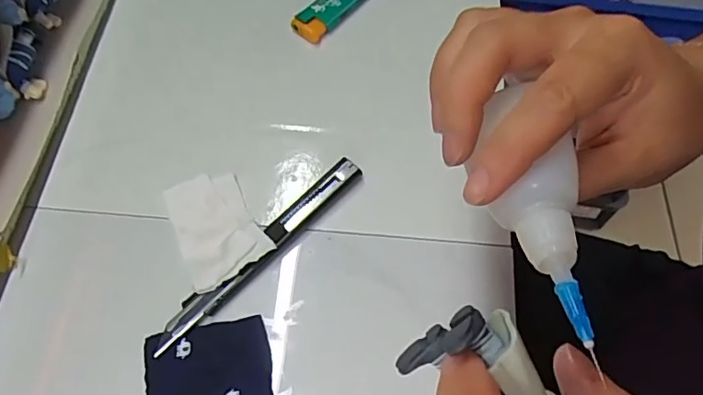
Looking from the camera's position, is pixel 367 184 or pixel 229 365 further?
pixel 367 184

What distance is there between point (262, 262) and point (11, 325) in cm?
12.8

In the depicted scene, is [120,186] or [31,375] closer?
[31,375]

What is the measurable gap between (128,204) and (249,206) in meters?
0.071

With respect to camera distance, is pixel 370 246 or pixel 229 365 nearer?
pixel 229 365

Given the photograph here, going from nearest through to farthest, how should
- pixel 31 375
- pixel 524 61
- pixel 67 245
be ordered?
pixel 524 61 → pixel 31 375 → pixel 67 245

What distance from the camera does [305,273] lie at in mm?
297

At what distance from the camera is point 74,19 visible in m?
0.362

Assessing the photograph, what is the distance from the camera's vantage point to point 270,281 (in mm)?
291

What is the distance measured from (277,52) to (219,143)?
0.274 feet

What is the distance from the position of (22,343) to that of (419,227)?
213mm

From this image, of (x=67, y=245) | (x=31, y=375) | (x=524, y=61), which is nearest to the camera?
(x=524, y=61)

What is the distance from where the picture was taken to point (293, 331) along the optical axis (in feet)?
0.928

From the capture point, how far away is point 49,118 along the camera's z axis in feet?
1.071

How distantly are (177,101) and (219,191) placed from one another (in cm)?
8.1

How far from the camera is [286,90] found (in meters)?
0.355

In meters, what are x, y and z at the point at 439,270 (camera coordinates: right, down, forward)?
(0.048, 0.040, 0.300)

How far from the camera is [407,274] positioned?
0.300 meters

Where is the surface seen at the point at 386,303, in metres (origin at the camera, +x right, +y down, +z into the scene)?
(0.019, 0.057, 0.294)

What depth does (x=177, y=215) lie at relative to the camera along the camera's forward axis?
0.310 metres

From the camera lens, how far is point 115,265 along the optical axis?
11.64 inches

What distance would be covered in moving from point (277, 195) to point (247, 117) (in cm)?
6.3

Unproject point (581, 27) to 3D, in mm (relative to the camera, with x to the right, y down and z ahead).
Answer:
(77, -57, 182)
